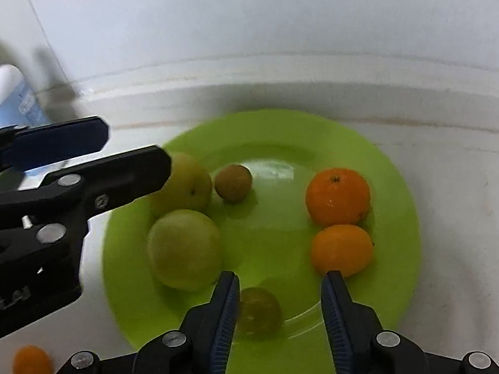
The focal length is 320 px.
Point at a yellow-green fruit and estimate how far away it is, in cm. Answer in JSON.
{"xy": [183, 241], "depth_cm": 16.8}
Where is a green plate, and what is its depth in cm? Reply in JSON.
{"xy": [268, 232], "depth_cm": 21.7}
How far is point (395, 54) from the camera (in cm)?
23.8
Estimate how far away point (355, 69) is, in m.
0.251
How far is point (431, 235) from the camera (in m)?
0.208
